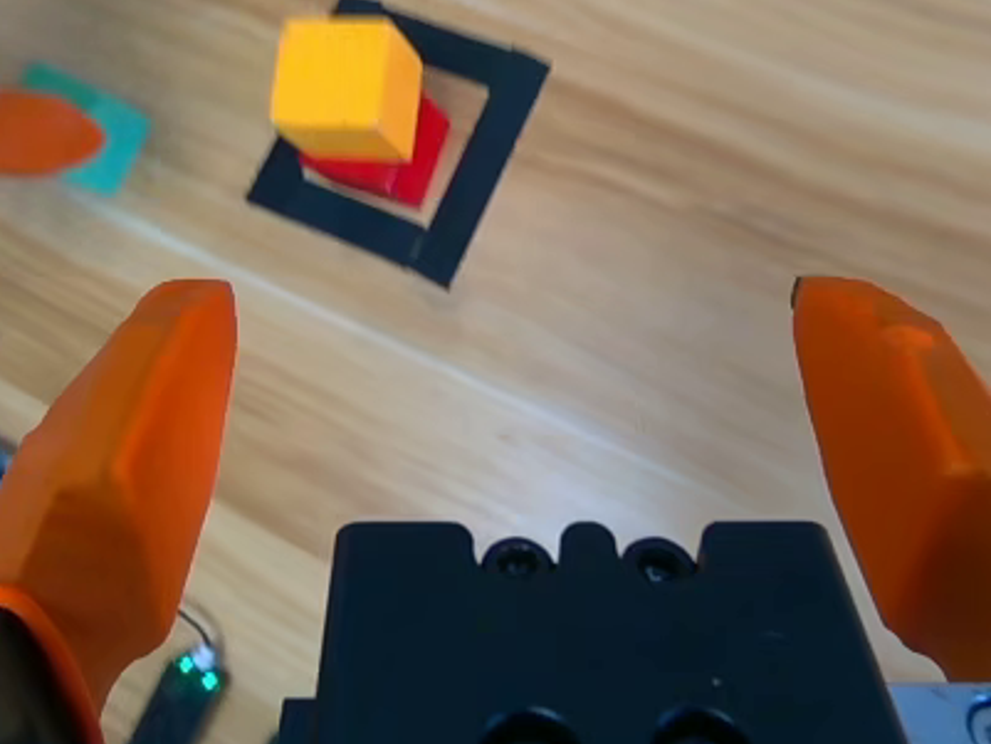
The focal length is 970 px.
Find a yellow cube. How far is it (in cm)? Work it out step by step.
Location: (347, 75)
Opposite edges: (275, 82), (418, 92)
Size in pixels = sqrt((418 - 275)^2 + (92 - 82)^2) = 143 px
Actual size ≈ 5.1 cm
Distance = focal length * actual size / size in pixels = 970 * 5.1 / 143 = 34.6 cm
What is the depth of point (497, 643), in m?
0.07
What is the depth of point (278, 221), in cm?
41.6
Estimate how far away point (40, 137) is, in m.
0.36
